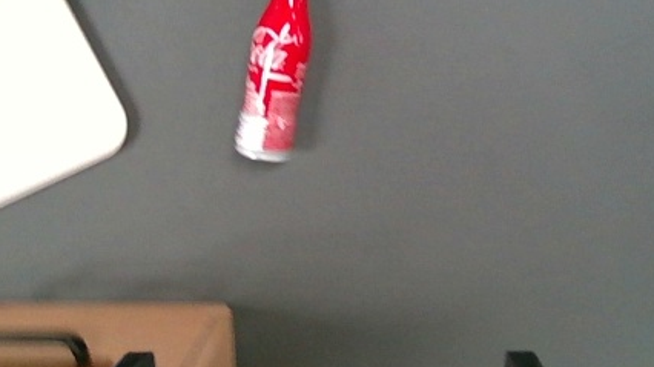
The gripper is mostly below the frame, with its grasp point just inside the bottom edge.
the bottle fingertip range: 39 cm.
